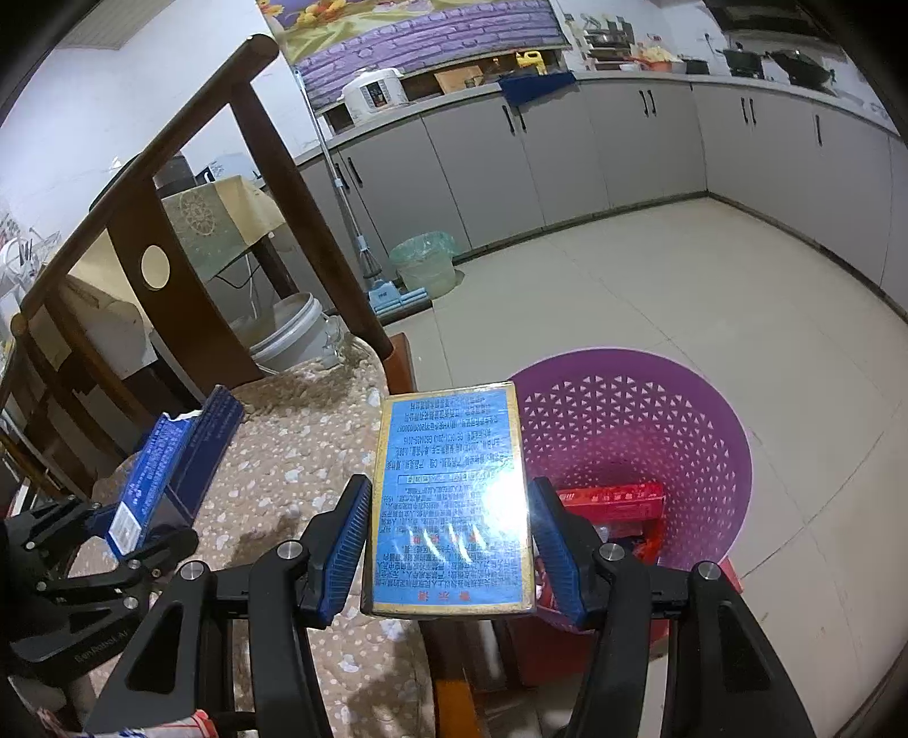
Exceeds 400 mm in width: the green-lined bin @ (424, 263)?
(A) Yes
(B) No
B
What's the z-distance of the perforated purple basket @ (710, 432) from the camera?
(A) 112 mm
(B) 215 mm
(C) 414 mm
B
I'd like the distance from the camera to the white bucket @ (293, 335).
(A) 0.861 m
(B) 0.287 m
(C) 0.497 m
A
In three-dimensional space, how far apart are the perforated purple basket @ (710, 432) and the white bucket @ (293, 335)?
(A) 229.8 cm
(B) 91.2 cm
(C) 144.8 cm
B
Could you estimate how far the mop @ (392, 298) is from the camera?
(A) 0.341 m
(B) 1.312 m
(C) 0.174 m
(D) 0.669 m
B
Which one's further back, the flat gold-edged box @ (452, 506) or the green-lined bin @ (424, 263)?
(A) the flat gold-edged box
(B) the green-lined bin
B
